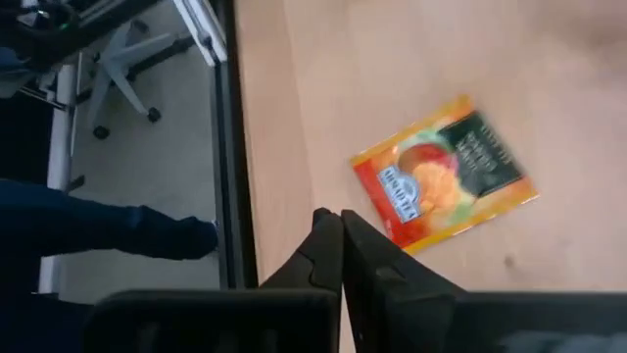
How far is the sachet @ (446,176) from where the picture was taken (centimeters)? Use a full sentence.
Along the camera's viewing axis, the sachet @ (446,176) is 17.7 centimetres out.
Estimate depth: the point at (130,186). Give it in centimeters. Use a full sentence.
The image puts the point at (130,186) at a depth of 156.0 centimetres.
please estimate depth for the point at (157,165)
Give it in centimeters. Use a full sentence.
Measured from the camera, the point at (157,165) is 151.7 centimetres away.
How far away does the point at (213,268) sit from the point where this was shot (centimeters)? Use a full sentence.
The depth at the point at (213,268) is 120.3 centimetres.
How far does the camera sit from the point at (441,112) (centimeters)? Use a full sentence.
The distance from the camera to the point at (441,112) is 18.7 centimetres.
